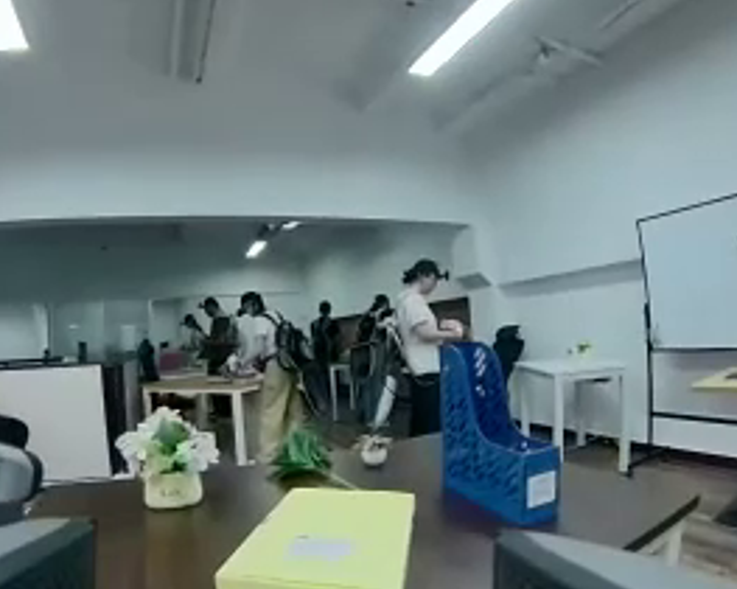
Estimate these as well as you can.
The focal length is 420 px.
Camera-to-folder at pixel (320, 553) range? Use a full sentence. In camera coordinates, the folder at pixel (320, 553) has a depth of 0.51 metres.
